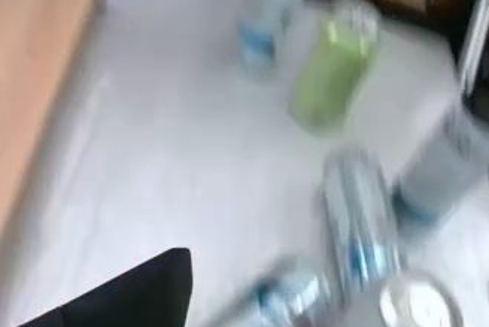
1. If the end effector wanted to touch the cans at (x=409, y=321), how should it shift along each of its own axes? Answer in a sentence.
For the tool tip to get to the cans at (x=409, y=321), move it 5.0 cm to the right, 10.8 cm down and 13.0 cm forward.
